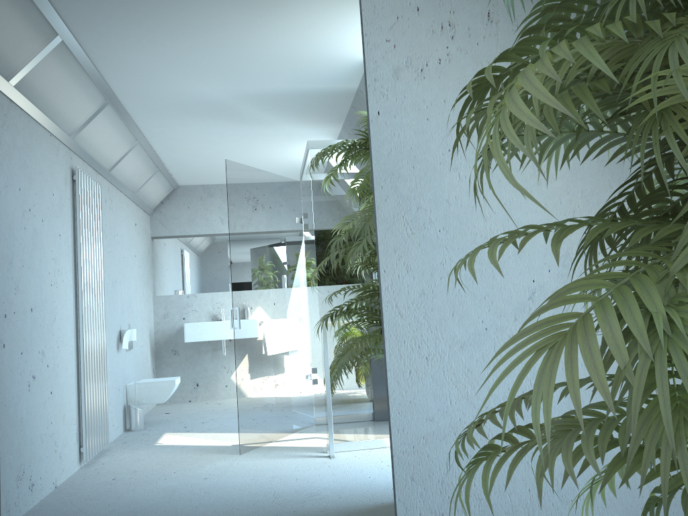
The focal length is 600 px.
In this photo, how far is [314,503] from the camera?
1730 mm

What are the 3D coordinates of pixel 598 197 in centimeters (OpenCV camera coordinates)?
(82, -20, 191)

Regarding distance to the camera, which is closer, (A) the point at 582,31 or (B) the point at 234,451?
(A) the point at 582,31

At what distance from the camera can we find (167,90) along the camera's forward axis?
1.79m

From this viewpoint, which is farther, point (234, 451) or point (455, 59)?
point (455, 59)

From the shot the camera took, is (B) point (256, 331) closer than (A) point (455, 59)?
Yes

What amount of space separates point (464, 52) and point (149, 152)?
1.03 m

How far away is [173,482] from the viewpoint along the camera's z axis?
5.53ft

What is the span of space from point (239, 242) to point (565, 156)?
3.33 ft

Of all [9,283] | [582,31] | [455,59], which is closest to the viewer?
[582,31]

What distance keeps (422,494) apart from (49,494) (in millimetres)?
1050

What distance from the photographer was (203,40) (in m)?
1.81

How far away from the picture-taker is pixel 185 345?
5.66 feet

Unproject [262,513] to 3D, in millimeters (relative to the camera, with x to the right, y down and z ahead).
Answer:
(-234, 734, 1710)

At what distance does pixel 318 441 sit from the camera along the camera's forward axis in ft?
5.73

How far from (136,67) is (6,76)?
365 mm

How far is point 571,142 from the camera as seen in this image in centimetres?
103

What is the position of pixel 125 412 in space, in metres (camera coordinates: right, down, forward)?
(-0.62, 0.44, 1.69)

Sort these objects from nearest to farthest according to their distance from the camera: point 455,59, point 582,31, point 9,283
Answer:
1. point 582,31
2. point 9,283
3. point 455,59

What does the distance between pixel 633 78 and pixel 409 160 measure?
1.08 meters

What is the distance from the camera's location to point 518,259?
1860 millimetres

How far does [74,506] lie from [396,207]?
1.25m

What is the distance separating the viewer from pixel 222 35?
182 cm
